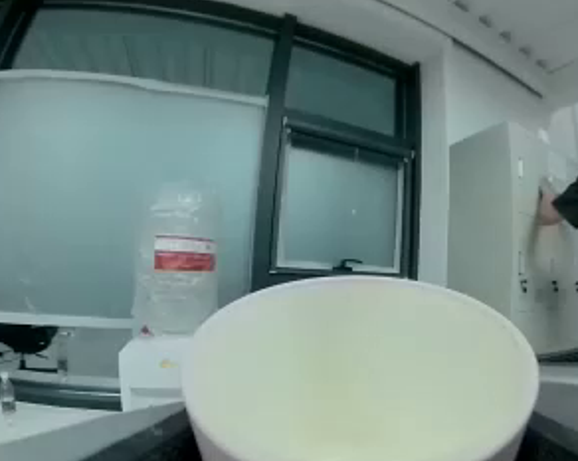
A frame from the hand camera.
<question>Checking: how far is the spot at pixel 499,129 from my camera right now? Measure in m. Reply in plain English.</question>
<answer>The camera sees the spot at pixel 499,129 at a depth of 1.13 m.</answer>
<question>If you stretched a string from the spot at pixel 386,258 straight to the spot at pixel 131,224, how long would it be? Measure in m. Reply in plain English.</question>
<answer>The spot at pixel 386,258 and the spot at pixel 131,224 sit about 1.37 m from each other.</answer>
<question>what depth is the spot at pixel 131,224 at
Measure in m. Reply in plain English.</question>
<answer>The depth of the spot at pixel 131,224 is 1.38 m.</answer>
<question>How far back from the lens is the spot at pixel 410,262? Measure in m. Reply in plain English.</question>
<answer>From the viewpoint of this photo, the spot at pixel 410,262 is 1.64 m away.</answer>
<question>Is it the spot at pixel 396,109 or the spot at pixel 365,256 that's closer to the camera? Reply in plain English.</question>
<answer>Between the spot at pixel 396,109 and the spot at pixel 365,256, the one closer to the camera is the spot at pixel 365,256.</answer>
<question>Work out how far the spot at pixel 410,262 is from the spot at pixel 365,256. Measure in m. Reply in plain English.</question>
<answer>The spot at pixel 410,262 and the spot at pixel 365,256 sit about 0.28 m from each other.</answer>
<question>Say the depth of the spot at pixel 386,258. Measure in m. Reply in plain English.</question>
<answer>The camera sees the spot at pixel 386,258 at a depth of 1.70 m.</answer>
